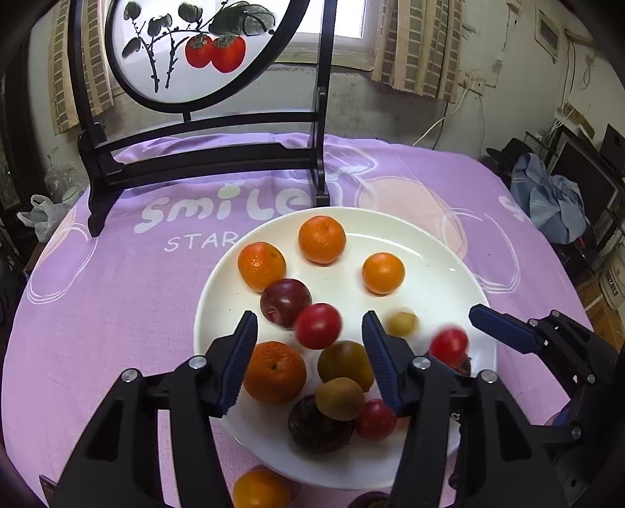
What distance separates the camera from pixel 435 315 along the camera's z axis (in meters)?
0.206

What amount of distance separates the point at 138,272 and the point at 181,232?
71mm

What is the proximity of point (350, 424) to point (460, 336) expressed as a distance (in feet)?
0.329

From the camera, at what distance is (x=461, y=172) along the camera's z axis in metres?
0.390

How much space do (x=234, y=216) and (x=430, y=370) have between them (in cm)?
25.8

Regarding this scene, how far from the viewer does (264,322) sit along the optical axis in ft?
0.640

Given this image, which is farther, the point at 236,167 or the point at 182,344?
the point at 236,167

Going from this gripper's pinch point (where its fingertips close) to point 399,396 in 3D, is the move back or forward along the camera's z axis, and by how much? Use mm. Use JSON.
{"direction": "back", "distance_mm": 66}

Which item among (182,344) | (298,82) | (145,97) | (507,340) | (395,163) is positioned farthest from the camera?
(298,82)

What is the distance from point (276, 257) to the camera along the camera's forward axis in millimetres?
201

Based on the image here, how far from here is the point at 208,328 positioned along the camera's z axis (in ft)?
0.534

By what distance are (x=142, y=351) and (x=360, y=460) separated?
0.646ft

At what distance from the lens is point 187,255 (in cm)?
23.3

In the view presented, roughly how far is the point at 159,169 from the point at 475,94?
1238 millimetres

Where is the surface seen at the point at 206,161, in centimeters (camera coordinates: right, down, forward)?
(-14.3, -13.4, 29.5)

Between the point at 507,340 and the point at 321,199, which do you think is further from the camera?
the point at 321,199

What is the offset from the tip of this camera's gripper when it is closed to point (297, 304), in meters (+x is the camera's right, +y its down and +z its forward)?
(-0.008, -0.001, 0.041)

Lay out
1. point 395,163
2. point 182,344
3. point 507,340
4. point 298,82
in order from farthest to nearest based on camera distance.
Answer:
1. point 298,82
2. point 395,163
3. point 182,344
4. point 507,340

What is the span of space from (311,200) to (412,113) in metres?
0.859

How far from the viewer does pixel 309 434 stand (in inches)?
4.71

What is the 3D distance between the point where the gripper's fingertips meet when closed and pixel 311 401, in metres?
0.057

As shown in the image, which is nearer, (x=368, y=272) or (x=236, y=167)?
(x=368, y=272)

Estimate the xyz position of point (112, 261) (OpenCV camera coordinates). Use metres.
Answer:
(-0.239, 0.004, 0.220)

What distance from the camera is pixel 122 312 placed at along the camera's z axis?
0.604 feet

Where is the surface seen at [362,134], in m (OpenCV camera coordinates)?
(0.226, -0.519, 0.899)

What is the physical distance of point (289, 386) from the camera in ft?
0.446

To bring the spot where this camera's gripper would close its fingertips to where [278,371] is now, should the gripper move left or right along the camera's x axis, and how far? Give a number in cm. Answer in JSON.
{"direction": "left", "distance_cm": 1.8}
